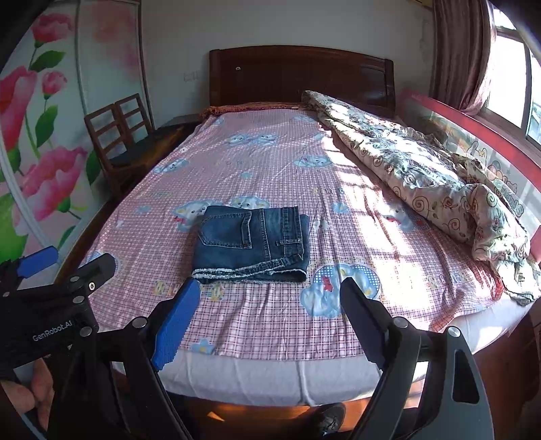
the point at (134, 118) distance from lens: 54.2 inches.
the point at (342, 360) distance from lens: 11.9 inches.
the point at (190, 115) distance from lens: 70.6 inches.
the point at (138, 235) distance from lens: 21.0 inches.
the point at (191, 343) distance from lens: 12.8 inches.
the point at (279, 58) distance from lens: 56.3 inches.
